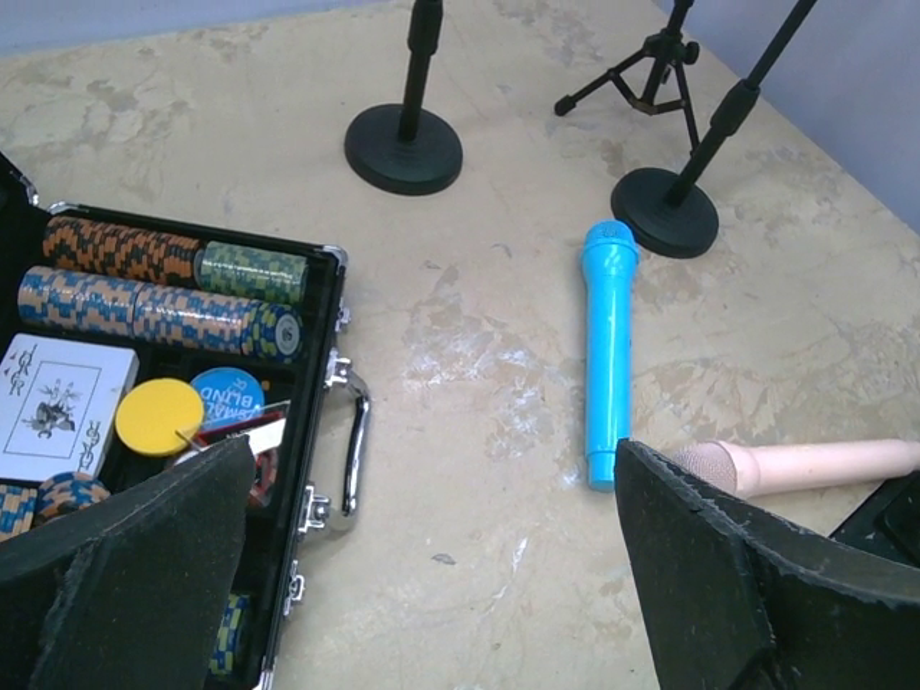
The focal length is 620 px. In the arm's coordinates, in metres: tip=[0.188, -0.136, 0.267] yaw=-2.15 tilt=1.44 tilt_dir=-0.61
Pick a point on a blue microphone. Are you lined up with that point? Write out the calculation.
Blue microphone: pixel (611, 252)
Going straight down, the gripper lands at: (360, 634)
Gap right in the image ≈ 0.177 m
Gap up in the image ≈ 0.288 m
Image right, in the arm's axes = (cos(yaw), sin(yaw)) = (cos(-2.15), sin(-2.15)) = (-0.547, -0.837)
Image up, in the arm's axes = (-sin(yaw), cos(yaw)) = (0.837, -0.547)
Move = gap right × image right + gap up × image up = 0.177 × (-0.547, -0.837) + 0.288 × (0.837, -0.547) = (0.144, -0.306) m
Goal = tip + move = (0.188, -0.136) + (0.144, -0.306) = (0.332, -0.442) m
Distance to move = √(0.144² + (-0.306)²) = 0.338 m
Lined up (within 0.02 m)? 0.338 ≥ 0.02, so no
